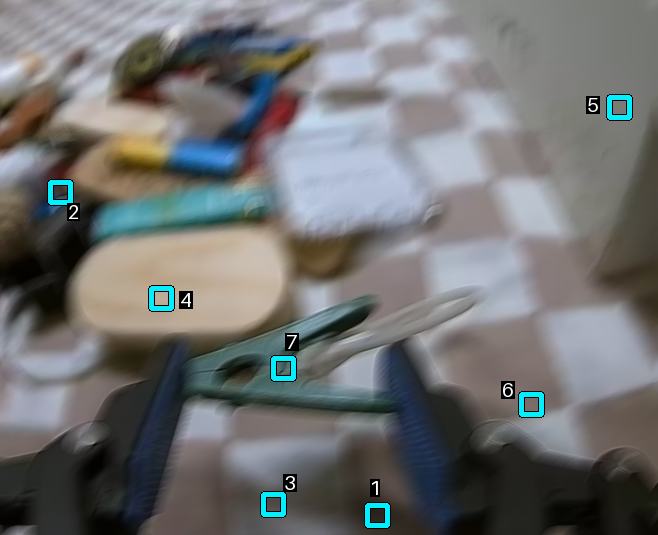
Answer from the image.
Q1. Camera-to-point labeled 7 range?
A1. Looks like 11.8 cm.

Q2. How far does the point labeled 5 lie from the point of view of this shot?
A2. About 12.1 cm from the camera.

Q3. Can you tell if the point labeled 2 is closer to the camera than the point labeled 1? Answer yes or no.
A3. no

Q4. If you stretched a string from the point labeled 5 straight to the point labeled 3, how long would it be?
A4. approx 17.0 cm

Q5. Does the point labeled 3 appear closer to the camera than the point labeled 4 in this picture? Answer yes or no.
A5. yes

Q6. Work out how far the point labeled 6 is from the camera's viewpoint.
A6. Its depth is about 13.8 cm.

